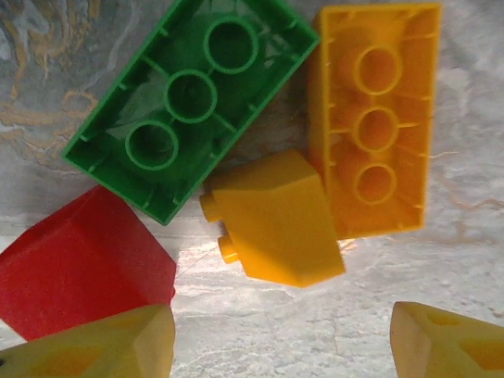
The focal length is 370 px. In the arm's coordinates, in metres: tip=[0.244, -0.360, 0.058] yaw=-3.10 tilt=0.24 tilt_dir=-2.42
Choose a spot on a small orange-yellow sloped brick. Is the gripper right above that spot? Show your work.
Small orange-yellow sloped brick: at (271, 233)
Spot straight below the gripper: (270, 288)
Offset right in the image ≈ 0.000 m
Offset up in the image ≈ 0.020 m
Image right, in the arm's axes = (cos(yaw), sin(yaw)) = (cos(-3.10), sin(-3.10)) = (-0.999, -0.042)
Image up, in the arm's axes = (-sin(yaw), cos(yaw)) = (0.042, -0.999)
Move = offset right * image right + offset up * image up = 0.000 * (-0.999, -0.042) + 0.020 * (0.042, -0.999) = (0.001, -0.020) m
Goal = tip + move = (0.244, -0.360) + (0.001, -0.020) = (0.245, -0.380) m
Distance to move = sqrt(0.001^2 + (-0.020)^2) = 0.02002 m
Lined up (within 0.02 m)? 0.02002 >= 0.02, so no
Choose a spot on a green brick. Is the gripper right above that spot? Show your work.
Green brick: at (193, 89)
Spot straight below the gripper: (270, 288)
Offset right in the image ≈ -0.019 m
Offset up in the image ≈ 0.058 m
Image right, in the arm's axes = (cos(yaw), sin(yaw)) = (cos(-3.10), sin(-3.10)) = (-0.999, -0.042)
Image up, in the arm's axes = (-sin(yaw), cos(yaw)) = (0.042, -0.999)
Move = offset right * image right + offset up * image up = -0.019 * (-0.999, -0.042) + 0.058 * (0.042, -0.999) = (0.021, -0.057) m
Goal = tip + move = (0.244, -0.360) + (0.021, -0.057) = (0.265, -0.417) m
Distance to move = sqrt(0.021^2 + (-0.057)^2) = 0.061 m
Lined up (within 0.02 m)? 0.061 >= 0.02, so no
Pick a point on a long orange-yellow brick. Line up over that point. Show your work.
Long orange-yellow brick: at (375, 117)
Spot straight below the gripper: (270, 288)
Offset right in the image ≈ 0.032 m
Offset up in the image ≈ 0.049 m
Image right, in the arm's axes = (cos(yaw), sin(yaw)) = (cos(-3.10), sin(-3.10)) = (-0.999, -0.042)
Image up, in the arm's axes = (-sin(yaw), cos(yaw)) = (0.042, -0.999)
Move = offset right * image right + offset up * image up = 0.032 * (-0.999, -0.042) + 0.049 * (0.042, -0.999) = (-0.030, -0.050) m
Goal = tip + move = (0.244, -0.360) + (-0.030, -0.050) = (0.214, -0.410) m
Distance to move = sqrt((-0.030)^2 + (-0.050)^2) = 0.058 m
Lined up already (within 0.02 m)? 0.058 >= 0.02, so no
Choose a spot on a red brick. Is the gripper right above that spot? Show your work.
Red brick: at (72, 265)
Spot straight below the gripper: (270, 288)
Offset right in the image ≈ -0.050 m
Offset up in the image ≈ 0.016 m
Image right, in the arm's axes = (cos(yaw), sin(yaw)) = (cos(-3.10), sin(-3.10)) = (-0.999, -0.042)
Image up, in the arm's axes = (-sin(yaw), cos(yaw)) = (0.042, -0.999)
Move = offset right * image right + offset up * image up = -0.050 * (-0.999, -0.042) + 0.016 * (0.042, -0.999) = (0.051, -0.014) m
Goal = tip + move = (0.244, -0.360) + (0.051, -0.014) = (0.295, -0.374) m
Distance to move = sqrt(0.051^2 + (-0.014)^2) = 0.053 m
Lined up (within 0.02 m)? 0.053 >= 0.02, so no
